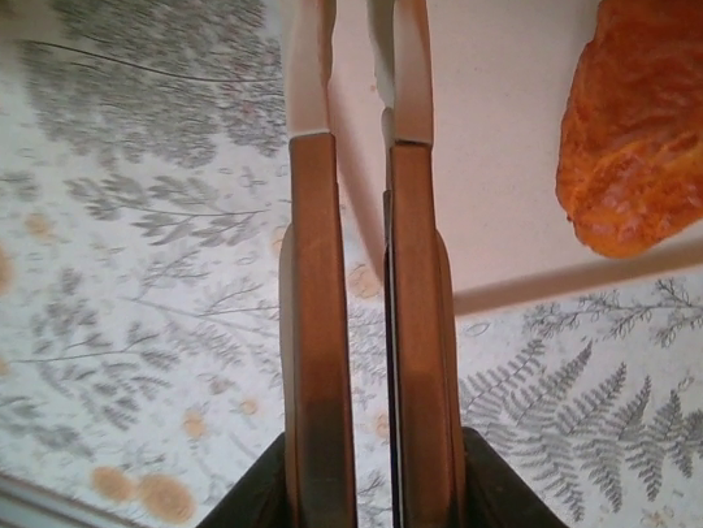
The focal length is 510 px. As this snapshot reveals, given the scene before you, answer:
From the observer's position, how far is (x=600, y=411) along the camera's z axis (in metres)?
0.230

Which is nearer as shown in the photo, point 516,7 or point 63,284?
point 516,7

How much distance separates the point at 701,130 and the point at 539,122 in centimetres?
5.9

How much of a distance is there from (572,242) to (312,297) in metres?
0.165

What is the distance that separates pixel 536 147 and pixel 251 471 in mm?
174

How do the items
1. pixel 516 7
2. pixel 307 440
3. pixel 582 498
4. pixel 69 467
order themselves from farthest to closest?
pixel 69 467 → pixel 582 498 → pixel 516 7 → pixel 307 440

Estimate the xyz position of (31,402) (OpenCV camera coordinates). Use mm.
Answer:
(-206, 89, 327)

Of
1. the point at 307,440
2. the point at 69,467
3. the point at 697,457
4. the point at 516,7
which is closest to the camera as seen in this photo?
the point at 307,440

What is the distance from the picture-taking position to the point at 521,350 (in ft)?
0.759

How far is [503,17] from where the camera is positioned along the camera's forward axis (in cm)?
19.1

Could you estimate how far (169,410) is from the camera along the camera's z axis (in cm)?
29.8

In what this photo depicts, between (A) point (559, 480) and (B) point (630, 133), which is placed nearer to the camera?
(B) point (630, 133)

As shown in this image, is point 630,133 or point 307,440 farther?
point 630,133

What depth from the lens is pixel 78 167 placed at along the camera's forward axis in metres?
0.263

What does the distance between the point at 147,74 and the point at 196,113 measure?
29mm

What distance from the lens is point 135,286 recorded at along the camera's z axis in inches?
10.91

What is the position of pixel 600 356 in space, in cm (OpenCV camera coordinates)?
(11.3, 4.2, 22.3)

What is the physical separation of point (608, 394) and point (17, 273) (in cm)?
32.4

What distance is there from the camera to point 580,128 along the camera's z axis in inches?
6.71

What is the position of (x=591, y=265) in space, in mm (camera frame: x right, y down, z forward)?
(101, 1, 208)

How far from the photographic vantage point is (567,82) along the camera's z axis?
19.2 cm

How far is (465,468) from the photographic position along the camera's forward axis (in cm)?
7.4

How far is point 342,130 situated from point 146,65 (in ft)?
0.322
